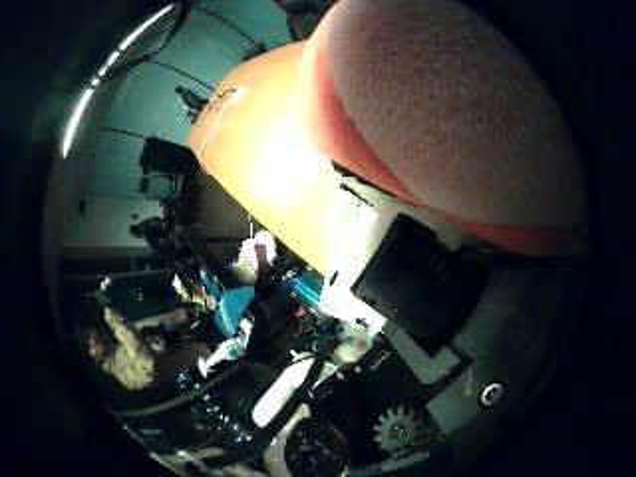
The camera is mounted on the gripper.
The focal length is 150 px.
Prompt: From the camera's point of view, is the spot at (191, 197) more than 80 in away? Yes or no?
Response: Yes

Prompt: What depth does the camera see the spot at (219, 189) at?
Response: About 236.0 cm.

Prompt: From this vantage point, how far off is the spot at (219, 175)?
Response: Close to 83.0 cm.

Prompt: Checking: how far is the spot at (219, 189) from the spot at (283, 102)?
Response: Somewhere around 233.5 cm.

